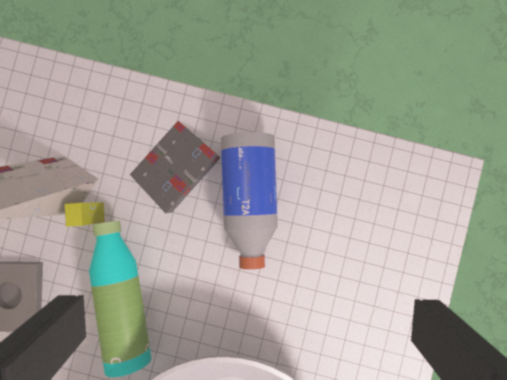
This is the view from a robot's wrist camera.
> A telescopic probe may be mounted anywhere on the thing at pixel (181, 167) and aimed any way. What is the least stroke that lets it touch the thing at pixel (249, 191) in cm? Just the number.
0.4
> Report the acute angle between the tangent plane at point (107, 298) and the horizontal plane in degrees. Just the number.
0
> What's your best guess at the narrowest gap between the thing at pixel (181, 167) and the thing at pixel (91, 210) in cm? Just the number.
4.7
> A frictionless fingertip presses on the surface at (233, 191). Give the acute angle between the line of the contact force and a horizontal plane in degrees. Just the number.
56
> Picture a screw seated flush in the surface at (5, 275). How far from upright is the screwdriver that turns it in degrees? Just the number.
0
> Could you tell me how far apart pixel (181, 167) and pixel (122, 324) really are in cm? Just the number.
18.6
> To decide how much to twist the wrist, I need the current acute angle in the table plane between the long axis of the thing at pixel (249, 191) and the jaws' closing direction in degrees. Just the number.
87
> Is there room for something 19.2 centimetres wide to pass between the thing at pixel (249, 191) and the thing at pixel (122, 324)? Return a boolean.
false
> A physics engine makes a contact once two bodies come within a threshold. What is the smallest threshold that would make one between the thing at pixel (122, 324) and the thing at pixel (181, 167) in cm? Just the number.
4.4
